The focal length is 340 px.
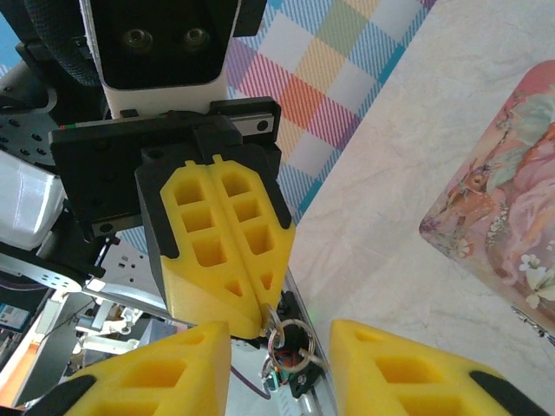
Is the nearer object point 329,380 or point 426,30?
point 329,380

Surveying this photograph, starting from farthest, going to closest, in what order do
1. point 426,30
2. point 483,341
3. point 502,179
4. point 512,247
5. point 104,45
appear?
point 426,30, point 483,341, point 502,179, point 512,247, point 104,45

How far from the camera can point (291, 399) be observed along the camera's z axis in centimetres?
52.8

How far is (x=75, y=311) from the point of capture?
0.96 m

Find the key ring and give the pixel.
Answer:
(296, 335)

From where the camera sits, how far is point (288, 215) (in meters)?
0.13

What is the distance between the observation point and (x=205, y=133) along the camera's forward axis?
137 mm

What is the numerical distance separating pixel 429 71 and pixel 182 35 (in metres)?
0.57

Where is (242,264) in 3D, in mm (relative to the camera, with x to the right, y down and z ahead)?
(-11, 19, 116)

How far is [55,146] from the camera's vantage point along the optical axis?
0.397ft

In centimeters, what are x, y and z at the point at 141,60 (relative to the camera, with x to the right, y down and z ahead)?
(-4.5, -5.1, 11.6)

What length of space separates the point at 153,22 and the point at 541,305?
25.8cm

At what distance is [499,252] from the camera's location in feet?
0.81

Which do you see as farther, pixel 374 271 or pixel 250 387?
pixel 250 387

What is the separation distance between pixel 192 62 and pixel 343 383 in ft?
0.38

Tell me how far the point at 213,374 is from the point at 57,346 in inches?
44.14

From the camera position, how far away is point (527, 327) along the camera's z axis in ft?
0.94

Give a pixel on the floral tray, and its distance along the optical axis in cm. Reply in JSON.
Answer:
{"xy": [512, 208], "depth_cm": 25.2}

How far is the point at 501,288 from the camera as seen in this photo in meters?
0.23
